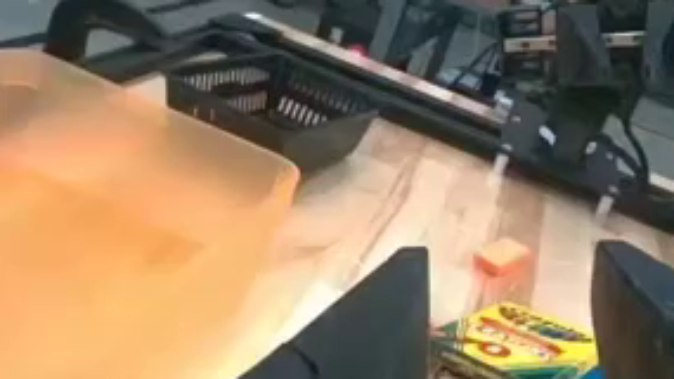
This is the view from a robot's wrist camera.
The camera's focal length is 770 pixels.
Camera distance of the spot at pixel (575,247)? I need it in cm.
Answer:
roughly 61 cm
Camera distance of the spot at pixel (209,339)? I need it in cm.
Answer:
roughly 39 cm
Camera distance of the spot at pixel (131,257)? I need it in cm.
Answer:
roughly 43 cm
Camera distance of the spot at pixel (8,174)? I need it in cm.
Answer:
roughly 47 cm
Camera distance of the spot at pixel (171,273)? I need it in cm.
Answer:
roughly 43 cm
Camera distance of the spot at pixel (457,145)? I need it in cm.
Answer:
roughly 74 cm
